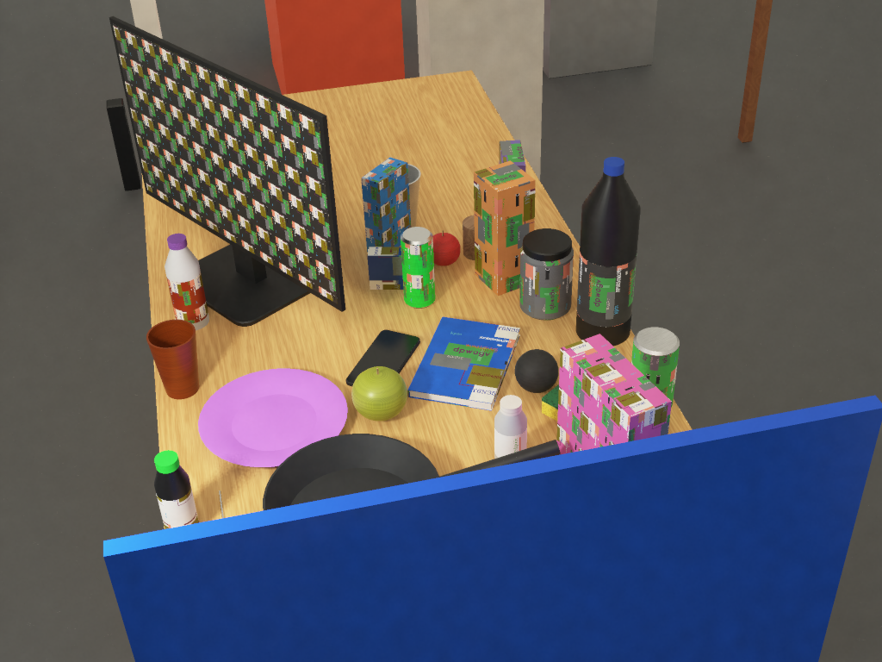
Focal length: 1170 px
What's the spatial distance between the box near (386,203) and the bottle near (607,257)? Give it in metres.
Answer: 0.42
What's the spatial distance between the jar near (546,274) and the cup near (176,357)? Give it in metres.
Answer: 0.59
What's the spatial distance between pixel (494,470) and pixel (127,197)? Give it in metres.
Answer: 2.60
What's the spatial distance between pixel (537,371) and pixel (287,267)? Give it in metres.
Answer: 0.45
What's the spatial distance between pixel (12,483) and pixel (760,256)? Give it in metres.
Answer: 1.96
Camera-to-bottle near (607,257) range? Give it in metres.
Answer: 1.76
How much distance separates the camera from the cup near (176,357)? Give it in metres.
Answer: 1.74
Is the jar near (546,274) further back in the scene than pixel (127,197)?
Answer: No
